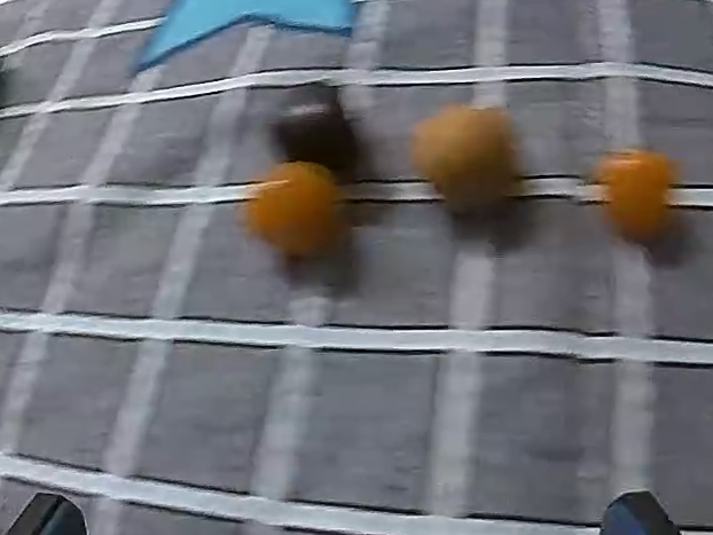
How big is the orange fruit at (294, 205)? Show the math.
Real size ≈ 2.3 cm
Edge pixels: (260, 183), (341, 235)
Apparent size = sqrt((341 - 260)^2 + (235 - 183)^2) = 96 px
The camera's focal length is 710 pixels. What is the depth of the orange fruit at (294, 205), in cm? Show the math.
Distance = focal length * real size / apparent size = 710 * 2.3 / 96 = 17.0 cm
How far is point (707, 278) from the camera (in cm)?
15.1
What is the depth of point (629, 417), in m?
0.14
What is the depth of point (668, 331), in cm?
14.8
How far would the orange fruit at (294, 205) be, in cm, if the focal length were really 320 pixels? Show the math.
Distance = focal length * real size / apparent size = 320 * 2.3 / 96 = 7.7 cm
